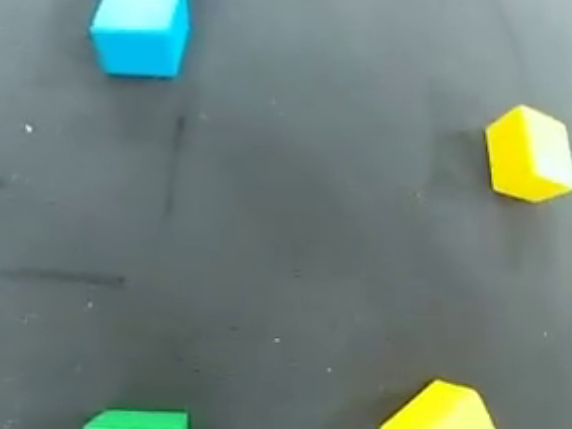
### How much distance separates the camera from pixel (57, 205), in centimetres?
Roughly 13.9 cm

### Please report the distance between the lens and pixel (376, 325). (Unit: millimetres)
Roughly 146 mm

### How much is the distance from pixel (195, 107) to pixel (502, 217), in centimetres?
Roughly 13.7 cm

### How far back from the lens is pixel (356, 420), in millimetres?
Roughly 136 mm

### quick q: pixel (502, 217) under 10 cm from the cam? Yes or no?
No

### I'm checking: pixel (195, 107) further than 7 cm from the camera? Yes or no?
Yes

